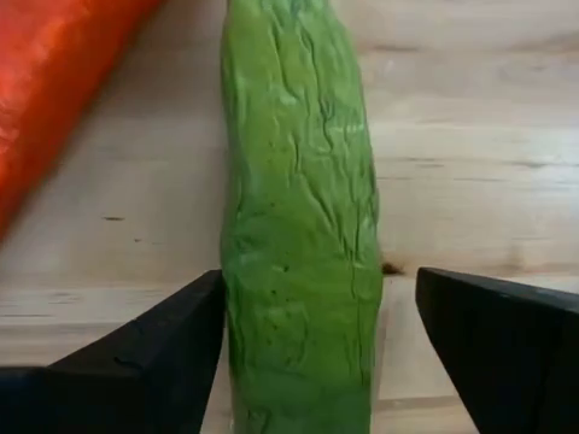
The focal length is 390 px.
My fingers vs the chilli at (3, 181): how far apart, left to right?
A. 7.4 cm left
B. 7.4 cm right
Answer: A
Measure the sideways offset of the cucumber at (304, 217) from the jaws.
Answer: 0.7 cm left
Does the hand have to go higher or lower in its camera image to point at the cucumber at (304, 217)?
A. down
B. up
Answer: B
